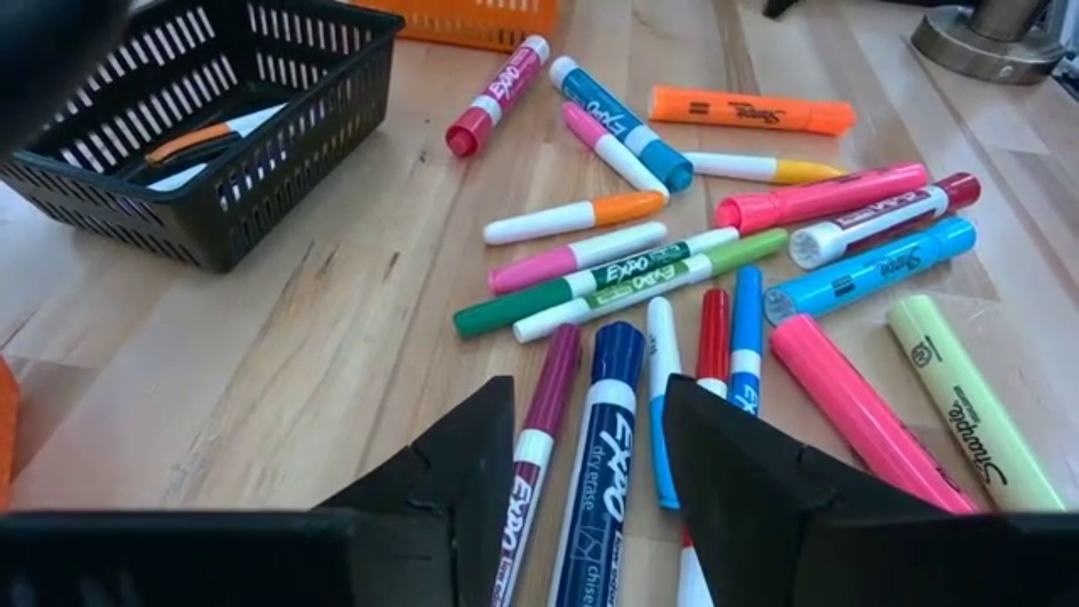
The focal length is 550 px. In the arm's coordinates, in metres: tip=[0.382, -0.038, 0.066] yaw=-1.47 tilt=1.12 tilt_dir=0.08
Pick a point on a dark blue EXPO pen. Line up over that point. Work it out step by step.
Dark blue EXPO pen: pixel (606, 452)
Spot straight below the gripper: (572, 522)
Offset right in the image ≈ 0.011 m
Offset up in the image ≈ 0.021 m
Image right, in the arm's axes = (cos(yaw), sin(yaw)) = (cos(-1.47), sin(-1.47)) = (0.101, -0.995)
Image up, in the arm's axes = (-sin(yaw), cos(yaw)) = (0.995, 0.101)
Move = offset right × image right + offset up × image up = 0.011 × (0.101, -0.995) + 0.021 × (0.995, 0.101) = (0.022, -0.009) m
Goal = tip + move = (0.382, -0.038) + (0.022, -0.009) = (0.404, -0.047) m
Distance to move = √(0.022² + (-0.009)²) = 0.024 m
Lined up to begin with (within 0.02 m)? 0.024 ≥ 0.02, so no
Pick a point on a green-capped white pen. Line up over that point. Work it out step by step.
Green-capped white pen: pixel (631, 270)
Spot straight below the gripper: (572, 522)
Offset right in the image ≈ 0.029 m
Offset up in the image ≈ 0.104 m
Image right, in the arm's axes = (cos(yaw), sin(yaw)) = (cos(-1.47), sin(-1.47)) = (0.101, -0.995)
Image up, in the arm's axes = (-sin(yaw), cos(yaw)) = (0.995, 0.101)
Move = offset right × image right + offset up × image up = 0.029 × (0.101, -0.995) + 0.104 × (0.995, 0.101) = (0.106, -0.018) m
Goal = tip + move = (0.382, -0.038) + (0.106, -0.018) = (0.488, -0.056) m
Distance to move = √(0.106² + (-0.018)²) = 0.108 m
Lined up to begin with (within 0.02 m)? 0.108 ≥ 0.02, so no
